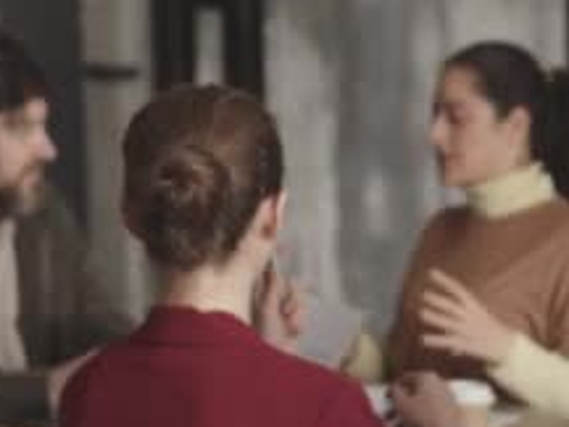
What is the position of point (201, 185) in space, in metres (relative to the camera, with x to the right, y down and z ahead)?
(-0.08, -0.03, 2.50)

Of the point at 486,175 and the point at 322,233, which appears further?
the point at 322,233

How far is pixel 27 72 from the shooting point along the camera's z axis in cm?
452

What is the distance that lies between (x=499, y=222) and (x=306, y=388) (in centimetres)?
198

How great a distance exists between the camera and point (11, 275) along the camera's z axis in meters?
4.73

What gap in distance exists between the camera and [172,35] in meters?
6.15

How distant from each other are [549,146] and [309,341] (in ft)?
4.21

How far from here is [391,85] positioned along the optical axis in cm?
677

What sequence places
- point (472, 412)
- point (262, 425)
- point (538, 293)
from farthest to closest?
point (538, 293)
point (472, 412)
point (262, 425)

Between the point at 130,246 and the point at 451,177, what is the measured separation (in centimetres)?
236

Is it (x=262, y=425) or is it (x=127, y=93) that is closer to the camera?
(x=262, y=425)

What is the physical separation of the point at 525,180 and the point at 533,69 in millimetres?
201

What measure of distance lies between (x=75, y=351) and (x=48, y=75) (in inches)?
72.0

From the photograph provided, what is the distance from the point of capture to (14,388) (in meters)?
4.03

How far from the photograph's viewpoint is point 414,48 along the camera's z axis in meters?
6.79

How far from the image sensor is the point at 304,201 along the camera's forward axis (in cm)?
667

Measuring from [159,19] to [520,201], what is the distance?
207 cm

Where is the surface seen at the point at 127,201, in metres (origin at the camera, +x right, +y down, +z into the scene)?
(-0.16, -0.01, 2.54)

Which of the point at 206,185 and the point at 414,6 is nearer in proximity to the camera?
the point at 206,185

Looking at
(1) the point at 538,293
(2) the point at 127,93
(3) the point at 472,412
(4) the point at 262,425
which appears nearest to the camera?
(4) the point at 262,425

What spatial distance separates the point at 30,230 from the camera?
4.74 m

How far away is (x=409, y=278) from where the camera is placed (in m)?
4.50

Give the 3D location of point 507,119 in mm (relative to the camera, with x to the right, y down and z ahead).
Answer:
(402, -169, 4388)
